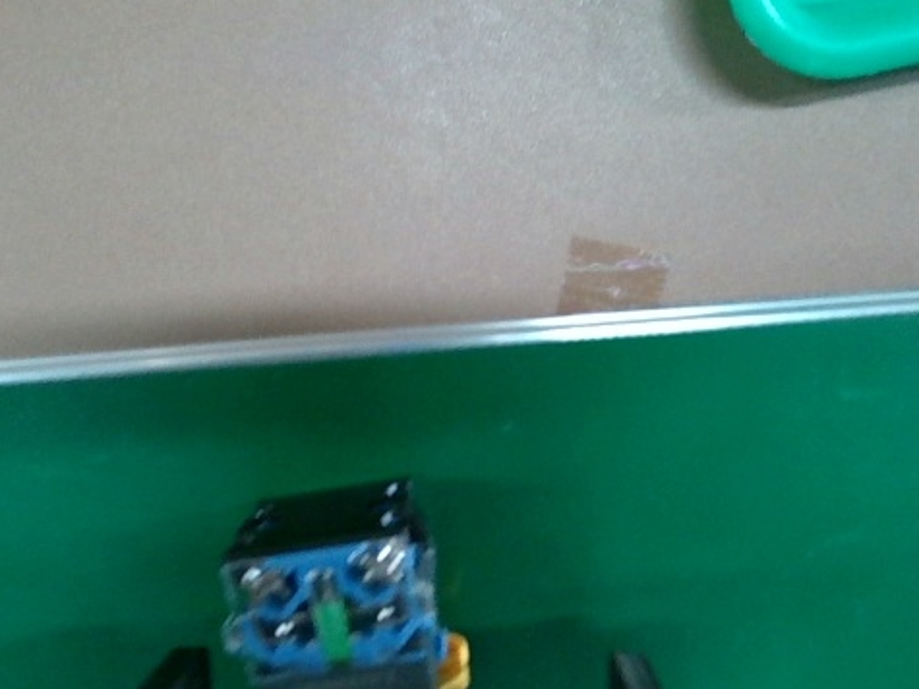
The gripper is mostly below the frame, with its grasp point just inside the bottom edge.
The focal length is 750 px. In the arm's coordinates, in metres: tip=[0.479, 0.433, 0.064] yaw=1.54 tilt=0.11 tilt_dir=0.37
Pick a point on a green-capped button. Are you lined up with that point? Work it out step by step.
Green-capped button: pixel (335, 641)
Going straight down, the gripper lands at: (416, 678)
Gap right in the image ≈ -0.013 m
Gap up in the image ≈ 0.027 m
Image right, in the arm's axes = (cos(yaw), sin(yaw)) = (cos(1.54), sin(1.54)) = (0.031, 1.000)
Image up, in the arm's axes = (-sin(yaw), cos(yaw)) = (-1.000, 0.031)
Move = gap right · image right + gap up · image up = -0.013 · (0.031, 1.000) + 0.027 · (-1.000, 0.031) = (-0.027, -0.012) m
Target = tip + move = (0.479, 0.433) + (-0.027, -0.012) = (0.452, 0.421) m
Distance to move = √((-0.027)² + (-0.012)²) = 0.030 m
Lined up (within 0.02 m)? 0.030 ≥ 0.02, so no
